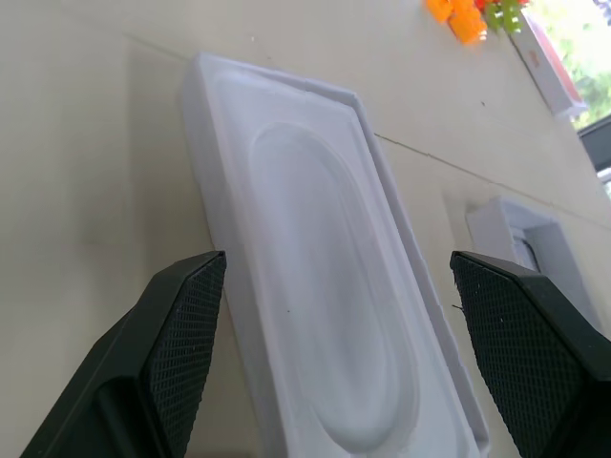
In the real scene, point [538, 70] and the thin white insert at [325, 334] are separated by 573 millimetres, point to point.
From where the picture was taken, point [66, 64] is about 127 millimetres away.
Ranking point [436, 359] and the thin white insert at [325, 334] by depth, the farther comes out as point [436, 359].
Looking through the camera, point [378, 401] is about 132 millimetres away.
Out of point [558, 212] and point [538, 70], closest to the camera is point [558, 212].
